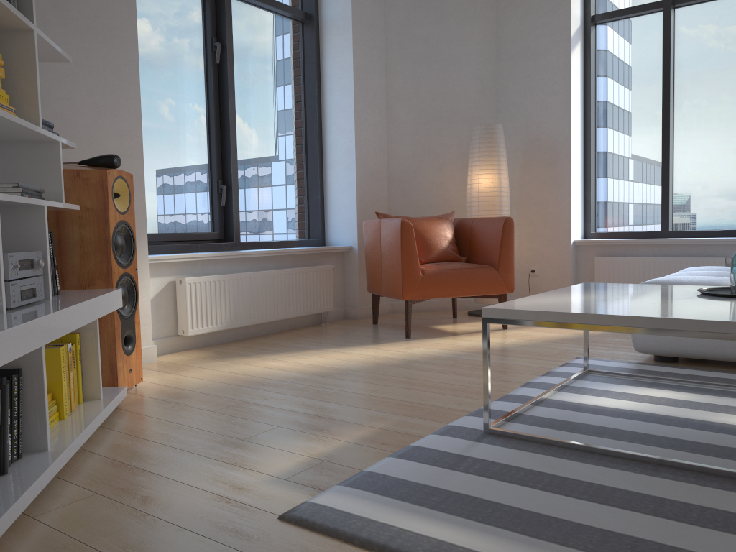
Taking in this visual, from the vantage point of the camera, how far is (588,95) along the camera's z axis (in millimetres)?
5451

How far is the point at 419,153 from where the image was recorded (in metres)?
5.51

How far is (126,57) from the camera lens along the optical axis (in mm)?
3461

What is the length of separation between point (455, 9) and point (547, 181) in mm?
1677

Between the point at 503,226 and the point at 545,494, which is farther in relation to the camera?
the point at 503,226

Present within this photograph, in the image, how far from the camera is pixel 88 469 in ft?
6.45

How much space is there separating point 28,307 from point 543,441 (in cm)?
169

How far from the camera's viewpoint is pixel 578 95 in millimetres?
5362

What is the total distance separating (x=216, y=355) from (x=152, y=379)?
0.62 meters

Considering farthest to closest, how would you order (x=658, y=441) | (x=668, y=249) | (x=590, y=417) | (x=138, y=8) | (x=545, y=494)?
1. (x=668, y=249)
2. (x=138, y=8)
3. (x=590, y=417)
4. (x=658, y=441)
5. (x=545, y=494)

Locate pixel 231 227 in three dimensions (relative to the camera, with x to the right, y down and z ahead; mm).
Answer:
(-974, -347, 4556)

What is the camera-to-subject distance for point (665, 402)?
2.50 m

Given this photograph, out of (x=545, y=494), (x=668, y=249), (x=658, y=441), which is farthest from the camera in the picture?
(x=668, y=249)

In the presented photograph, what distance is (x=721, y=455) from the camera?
1.93 metres

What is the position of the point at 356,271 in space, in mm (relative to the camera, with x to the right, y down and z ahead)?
(-97, -38, 5187)

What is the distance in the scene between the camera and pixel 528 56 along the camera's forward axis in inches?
212

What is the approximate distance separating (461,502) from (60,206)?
1.81m

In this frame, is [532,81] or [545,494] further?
[532,81]

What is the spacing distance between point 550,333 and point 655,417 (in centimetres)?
200

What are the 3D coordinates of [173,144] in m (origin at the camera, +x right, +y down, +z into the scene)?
(-1.30, -0.88, 4.27)

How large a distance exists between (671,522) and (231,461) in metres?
1.25

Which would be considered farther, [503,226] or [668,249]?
[668,249]

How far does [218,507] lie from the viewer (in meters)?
1.67
